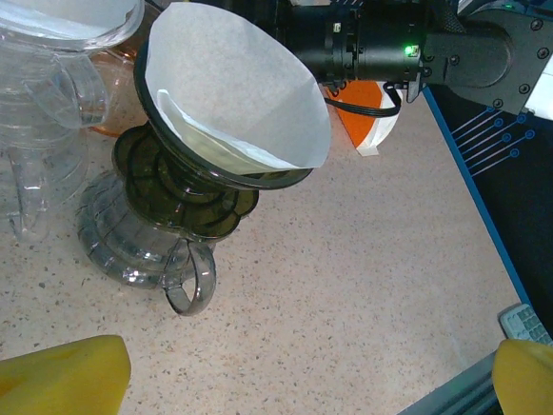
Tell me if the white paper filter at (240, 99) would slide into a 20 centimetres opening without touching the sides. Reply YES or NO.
YES
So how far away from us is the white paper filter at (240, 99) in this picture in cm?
23.0 centimetres
